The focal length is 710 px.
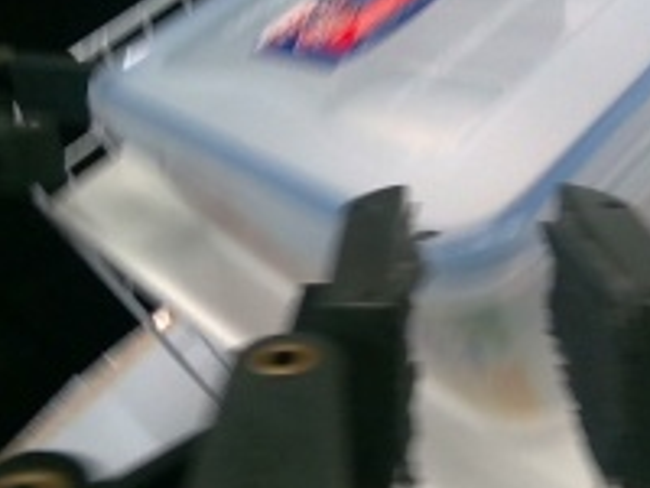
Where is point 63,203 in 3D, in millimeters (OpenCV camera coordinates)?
(-120, -20, 348)

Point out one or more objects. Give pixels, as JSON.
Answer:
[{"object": "box", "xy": [466, 60]}]

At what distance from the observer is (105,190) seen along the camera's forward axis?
1.123ft

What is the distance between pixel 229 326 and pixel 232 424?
17.1cm

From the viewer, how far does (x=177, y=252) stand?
0.280m

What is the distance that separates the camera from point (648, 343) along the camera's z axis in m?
0.071

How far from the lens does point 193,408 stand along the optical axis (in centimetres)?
52.0

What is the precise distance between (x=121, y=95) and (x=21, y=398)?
49.39 inches

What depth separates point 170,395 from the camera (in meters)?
0.539

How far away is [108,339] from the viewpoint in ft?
4.636

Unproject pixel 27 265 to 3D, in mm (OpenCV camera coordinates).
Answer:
(-500, 33, 1287)

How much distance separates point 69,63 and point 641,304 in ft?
0.825

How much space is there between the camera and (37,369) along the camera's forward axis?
1.353 m

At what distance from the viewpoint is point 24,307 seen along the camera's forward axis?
1.308m
